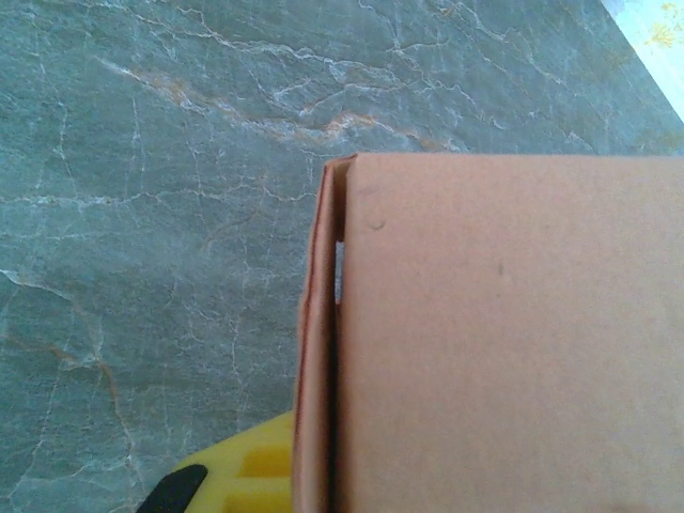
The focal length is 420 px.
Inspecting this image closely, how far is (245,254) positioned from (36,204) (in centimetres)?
7.1

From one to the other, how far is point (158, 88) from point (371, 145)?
3.96 inches

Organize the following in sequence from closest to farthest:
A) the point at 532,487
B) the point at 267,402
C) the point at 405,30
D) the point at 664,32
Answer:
1. the point at 532,487
2. the point at 267,402
3. the point at 405,30
4. the point at 664,32

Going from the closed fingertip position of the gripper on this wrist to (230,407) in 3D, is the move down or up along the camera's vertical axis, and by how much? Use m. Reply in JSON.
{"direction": "down", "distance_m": 0.023}

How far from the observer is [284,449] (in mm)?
71

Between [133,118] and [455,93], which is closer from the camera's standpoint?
[133,118]

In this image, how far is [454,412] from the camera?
0.05 meters

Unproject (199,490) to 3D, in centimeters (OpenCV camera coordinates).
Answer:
(-1.9, 3.2, 5.8)

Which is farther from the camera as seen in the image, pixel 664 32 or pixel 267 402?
pixel 664 32

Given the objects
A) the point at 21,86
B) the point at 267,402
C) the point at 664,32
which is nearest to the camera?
the point at 21,86

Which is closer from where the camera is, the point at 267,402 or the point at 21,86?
the point at 21,86

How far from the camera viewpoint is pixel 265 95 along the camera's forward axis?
18.1 centimetres

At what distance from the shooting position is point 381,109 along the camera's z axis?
0.712 feet

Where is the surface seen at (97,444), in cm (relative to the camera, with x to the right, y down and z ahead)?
(-7.8, 6.1, 13.7)

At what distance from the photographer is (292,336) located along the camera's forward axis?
178 mm

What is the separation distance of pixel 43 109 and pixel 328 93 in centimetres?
11.6

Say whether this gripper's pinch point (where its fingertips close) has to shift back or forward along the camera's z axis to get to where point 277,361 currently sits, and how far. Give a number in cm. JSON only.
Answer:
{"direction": "forward", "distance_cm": 8.0}

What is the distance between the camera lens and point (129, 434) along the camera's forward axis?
14.2cm

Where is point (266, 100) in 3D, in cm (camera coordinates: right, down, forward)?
(-3.0, -6.8, 18.2)

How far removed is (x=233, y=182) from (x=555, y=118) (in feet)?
0.85

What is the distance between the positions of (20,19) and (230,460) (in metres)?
0.16

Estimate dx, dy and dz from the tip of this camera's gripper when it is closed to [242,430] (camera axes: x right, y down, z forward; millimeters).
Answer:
(-38, 32, 69)

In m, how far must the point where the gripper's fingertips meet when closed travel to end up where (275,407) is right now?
0.09

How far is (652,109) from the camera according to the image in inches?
16.19

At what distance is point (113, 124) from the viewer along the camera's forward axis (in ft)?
0.49

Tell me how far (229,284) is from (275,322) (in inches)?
0.98

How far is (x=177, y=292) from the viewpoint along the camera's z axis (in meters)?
0.15
